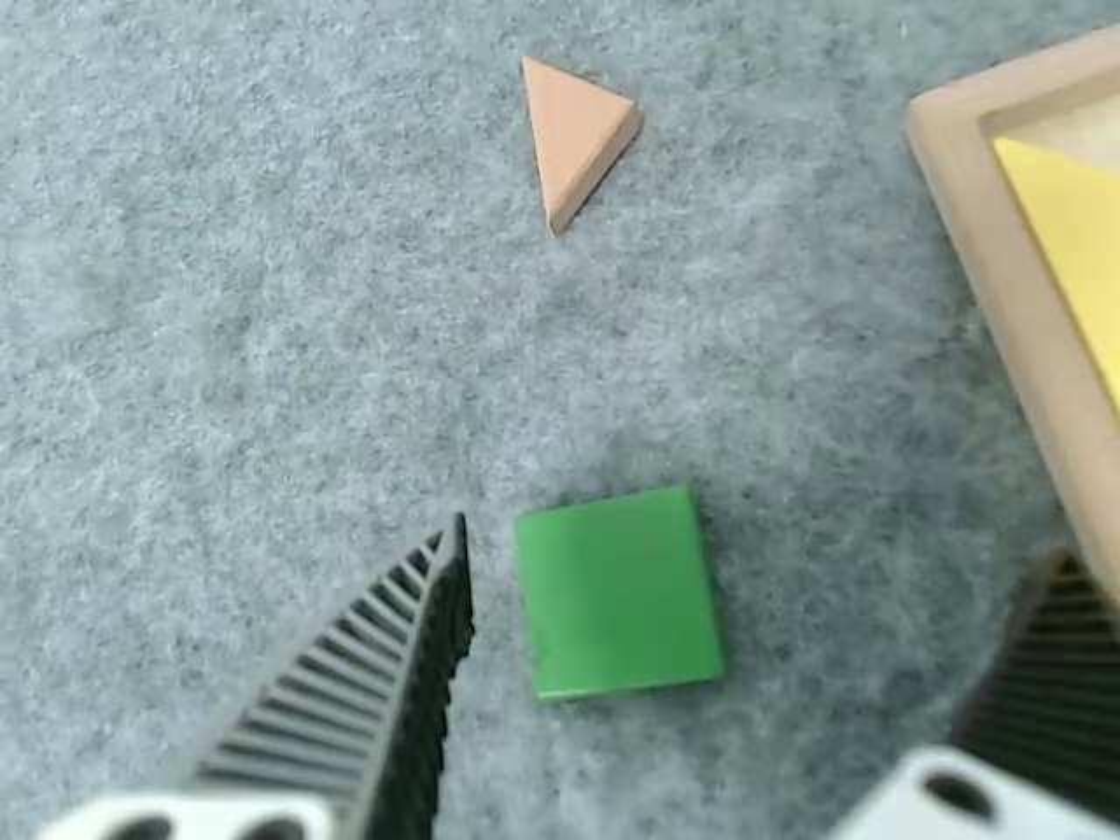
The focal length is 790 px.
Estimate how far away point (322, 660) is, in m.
0.09
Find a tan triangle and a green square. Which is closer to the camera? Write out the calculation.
Tan triangle: pixel (576, 125), depth ≈ 17.7 cm
Green square: pixel (622, 594), depth ≈ 14.5 cm
Depths: 14.5 < 17.7
Answer: green square
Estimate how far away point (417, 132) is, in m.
0.20
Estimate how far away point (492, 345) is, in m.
0.18
